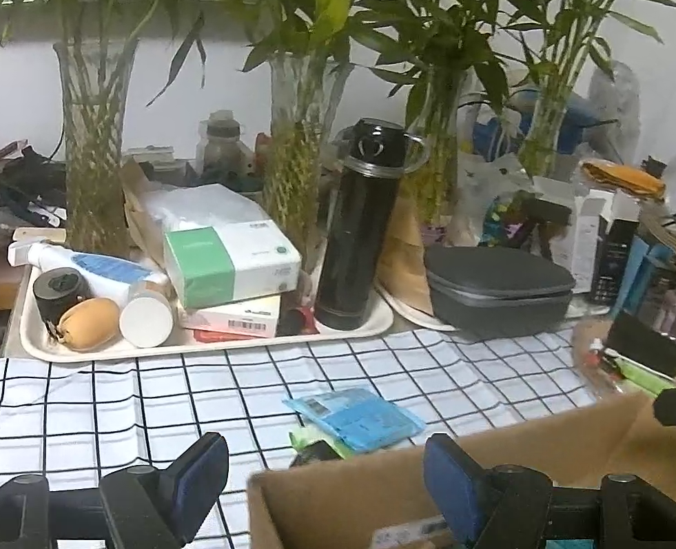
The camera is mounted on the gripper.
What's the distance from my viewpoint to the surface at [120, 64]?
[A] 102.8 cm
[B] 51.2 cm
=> B
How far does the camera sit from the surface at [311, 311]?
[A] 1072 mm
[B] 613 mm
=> B
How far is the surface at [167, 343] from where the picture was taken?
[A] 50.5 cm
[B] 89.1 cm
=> A
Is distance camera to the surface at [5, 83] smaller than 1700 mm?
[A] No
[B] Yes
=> B
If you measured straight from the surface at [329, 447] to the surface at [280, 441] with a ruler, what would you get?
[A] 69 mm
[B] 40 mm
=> A
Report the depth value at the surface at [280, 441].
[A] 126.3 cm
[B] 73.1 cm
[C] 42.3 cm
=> C
